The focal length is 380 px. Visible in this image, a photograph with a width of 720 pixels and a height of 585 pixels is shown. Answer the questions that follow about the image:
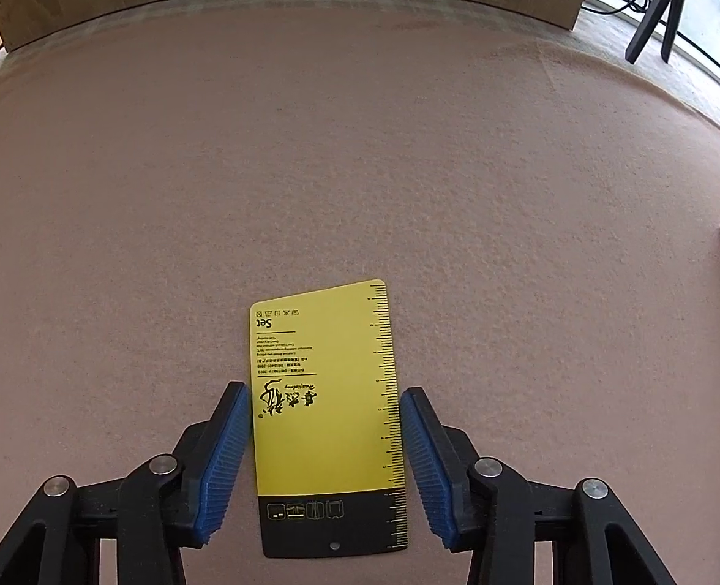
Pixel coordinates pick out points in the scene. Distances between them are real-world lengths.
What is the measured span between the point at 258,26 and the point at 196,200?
142 mm

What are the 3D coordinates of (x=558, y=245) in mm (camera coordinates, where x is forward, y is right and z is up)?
(159, 94, 22)

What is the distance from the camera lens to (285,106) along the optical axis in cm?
16.8

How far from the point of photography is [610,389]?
0.139 metres

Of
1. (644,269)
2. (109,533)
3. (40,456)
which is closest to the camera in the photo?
(109,533)

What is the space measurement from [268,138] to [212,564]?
17.9 cm

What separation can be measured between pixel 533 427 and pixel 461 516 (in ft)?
0.258

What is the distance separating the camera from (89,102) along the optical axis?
0.162 metres

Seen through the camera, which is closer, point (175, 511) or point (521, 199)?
point (175, 511)

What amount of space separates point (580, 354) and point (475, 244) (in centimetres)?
6.8

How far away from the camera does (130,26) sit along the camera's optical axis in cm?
19.2

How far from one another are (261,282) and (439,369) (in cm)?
7.3

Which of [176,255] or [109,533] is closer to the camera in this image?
[109,533]

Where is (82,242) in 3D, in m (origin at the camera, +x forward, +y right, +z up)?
(0.133, -0.122, 0.023)

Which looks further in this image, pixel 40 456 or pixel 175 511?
pixel 40 456

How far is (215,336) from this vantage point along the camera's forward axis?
12.8cm

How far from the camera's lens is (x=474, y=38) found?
21.1cm

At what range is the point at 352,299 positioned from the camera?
0.453 feet

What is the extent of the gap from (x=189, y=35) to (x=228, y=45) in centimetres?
3.6

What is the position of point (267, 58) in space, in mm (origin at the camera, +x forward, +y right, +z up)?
(181, -50, 134)

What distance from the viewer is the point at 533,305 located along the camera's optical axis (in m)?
0.147

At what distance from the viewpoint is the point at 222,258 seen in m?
0.138

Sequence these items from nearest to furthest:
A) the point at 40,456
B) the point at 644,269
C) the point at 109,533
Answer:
the point at 109,533
the point at 40,456
the point at 644,269
